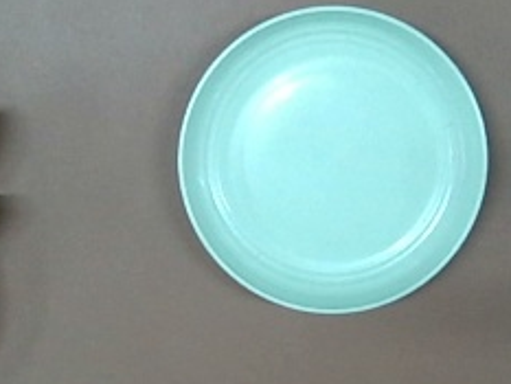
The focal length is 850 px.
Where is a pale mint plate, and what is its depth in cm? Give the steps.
Pixel: (334, 143)
Edges: (178, 160), (485, 160)
Size in pixels = 485 - 178 = 307 px
Actual size ≈ 19.9 cm
Distance = focal length × actual size / size in pixels = 850 × 19.9 / 307 = 55.1 cm
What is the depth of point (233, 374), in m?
0.609
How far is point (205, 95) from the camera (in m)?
0.551
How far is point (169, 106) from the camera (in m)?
0.573
